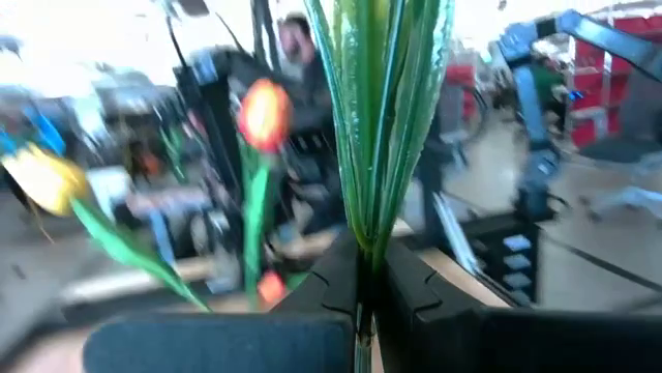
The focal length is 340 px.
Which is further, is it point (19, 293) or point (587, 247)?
point (19, 293)

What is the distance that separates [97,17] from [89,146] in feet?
4.57

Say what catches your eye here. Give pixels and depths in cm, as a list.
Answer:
- green-stemmed flower (382, 124): 8.4 cm

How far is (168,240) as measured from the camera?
1.67m

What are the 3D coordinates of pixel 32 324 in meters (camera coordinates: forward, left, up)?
(0.564, 0.510, -0.229)

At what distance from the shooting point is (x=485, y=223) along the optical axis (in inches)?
28.31

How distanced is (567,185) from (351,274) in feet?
13.85

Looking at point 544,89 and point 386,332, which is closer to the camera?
point 386,332

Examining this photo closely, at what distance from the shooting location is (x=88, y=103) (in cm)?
363.5

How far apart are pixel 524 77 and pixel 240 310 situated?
0.68 meters

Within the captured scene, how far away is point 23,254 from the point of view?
3.61 m

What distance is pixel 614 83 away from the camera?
269.5cm

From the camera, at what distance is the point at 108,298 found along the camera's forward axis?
62.2 cm

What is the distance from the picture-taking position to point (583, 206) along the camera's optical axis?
2.98m

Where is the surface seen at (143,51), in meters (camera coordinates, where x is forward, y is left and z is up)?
(3.687, 2.108, 1.533)

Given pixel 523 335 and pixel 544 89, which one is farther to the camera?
pixel 544 89

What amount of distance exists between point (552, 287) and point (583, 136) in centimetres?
185.2

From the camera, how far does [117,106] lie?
144.64 inches
